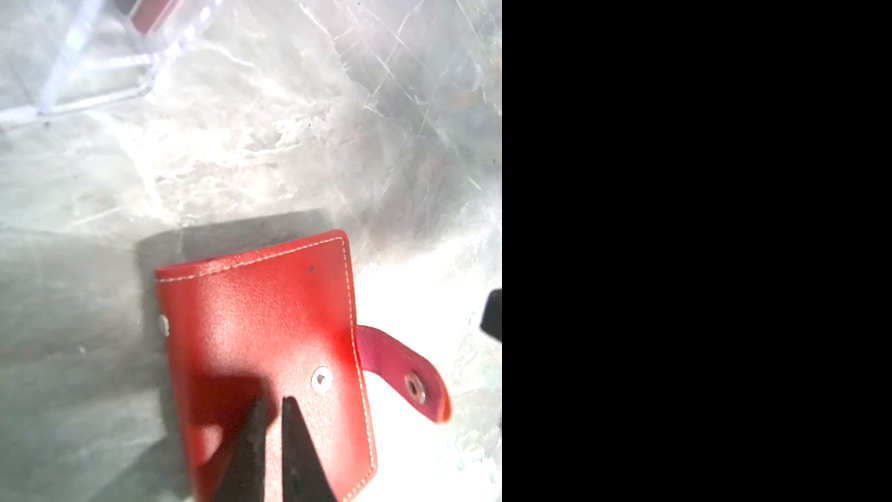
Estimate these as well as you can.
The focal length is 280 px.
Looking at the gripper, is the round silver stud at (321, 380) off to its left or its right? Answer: right
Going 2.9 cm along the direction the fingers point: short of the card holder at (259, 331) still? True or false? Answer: False
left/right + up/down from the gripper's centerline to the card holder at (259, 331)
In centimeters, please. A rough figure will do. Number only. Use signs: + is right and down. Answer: (-1, -2)
